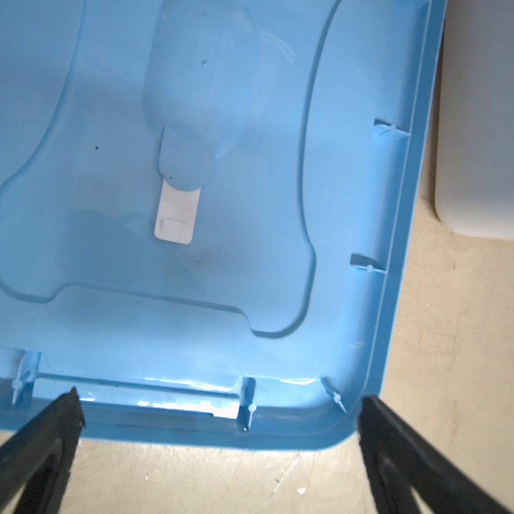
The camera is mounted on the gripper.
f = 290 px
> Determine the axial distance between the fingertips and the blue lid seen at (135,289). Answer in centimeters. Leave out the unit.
5.5
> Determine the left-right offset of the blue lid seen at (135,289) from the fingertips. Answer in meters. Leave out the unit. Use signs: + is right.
-0.039
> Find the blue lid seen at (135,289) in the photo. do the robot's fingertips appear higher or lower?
lower
